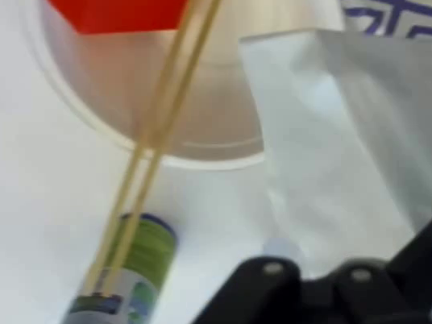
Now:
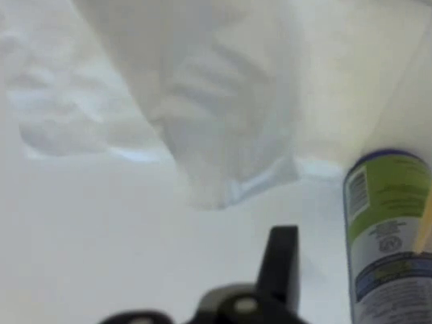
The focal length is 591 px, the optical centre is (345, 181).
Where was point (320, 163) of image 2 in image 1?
[88, 215]
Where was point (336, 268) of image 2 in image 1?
hidden
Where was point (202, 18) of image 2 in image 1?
out of view
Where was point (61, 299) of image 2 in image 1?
out of view
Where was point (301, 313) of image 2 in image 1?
out of view
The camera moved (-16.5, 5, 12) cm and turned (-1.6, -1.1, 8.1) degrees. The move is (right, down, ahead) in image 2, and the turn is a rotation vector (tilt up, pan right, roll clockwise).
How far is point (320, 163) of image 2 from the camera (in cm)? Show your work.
Same point in image 1: (88, 215)
Lens distortion: small
Corrected for the turn = (88, 215) rotated by (1.6, 1.1, -8.1) degrees = (108, 233)
Parallax in x = 108 - 320 = -212 px
Pixels from centre = 108 - 345 = -237 px
Depth = (focal length × move right - pixels from centre × move ahead) / parallax = (591 × (-16.5) - (-237) × 12) / (-212) = (-9751.5 - (-2844)) / (-212) = -6907.5 / (-212) = 32.6 cm
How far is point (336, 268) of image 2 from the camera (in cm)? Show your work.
Same point in image 1: hidden, so can't triangulate
Depth ≈ 37.6 cm
